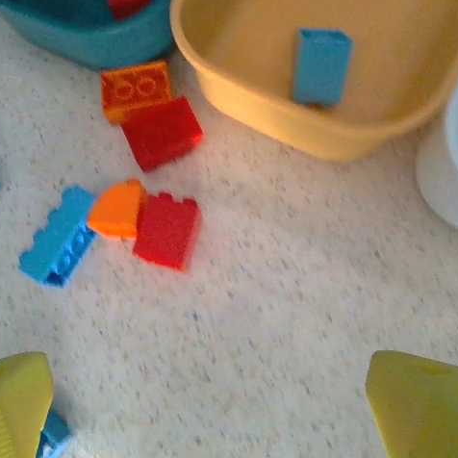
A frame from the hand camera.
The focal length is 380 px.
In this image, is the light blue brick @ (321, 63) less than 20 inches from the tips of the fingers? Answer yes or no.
Yes.

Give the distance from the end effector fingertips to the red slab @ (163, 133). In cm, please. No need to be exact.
That's about 19 centimetres.

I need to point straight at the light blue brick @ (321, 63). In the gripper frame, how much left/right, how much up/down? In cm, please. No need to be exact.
It's 7 centimetres to the right and 6 centimetres up in the gripper's frame.

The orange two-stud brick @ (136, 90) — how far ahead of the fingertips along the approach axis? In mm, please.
About 209 millimetres, forward only.

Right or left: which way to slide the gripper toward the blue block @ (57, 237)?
Should be left.

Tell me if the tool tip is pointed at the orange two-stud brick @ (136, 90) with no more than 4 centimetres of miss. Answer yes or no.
No.

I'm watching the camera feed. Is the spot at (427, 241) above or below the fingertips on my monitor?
In the image, the spot at (427, 241) is above the fingertips.

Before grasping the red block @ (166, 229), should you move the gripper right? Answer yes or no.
No.

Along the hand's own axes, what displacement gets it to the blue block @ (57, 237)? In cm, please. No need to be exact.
The fingertips will meet the blue block @ (57, 237) after a gripper-frame move of 9 centimetres to the left, 3 centimetres down and 14 centimetres forward.

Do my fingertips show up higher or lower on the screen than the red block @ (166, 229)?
In the image, the fingertips appear lower than the red block @ (166, 229).

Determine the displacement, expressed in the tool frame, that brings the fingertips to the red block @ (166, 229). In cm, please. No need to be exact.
In the gripper's frame, the offset from the fingertips to the red block @ (166, 229) is 2 centimetres to the left, 3 centimetres down and 13 centimetres forward.

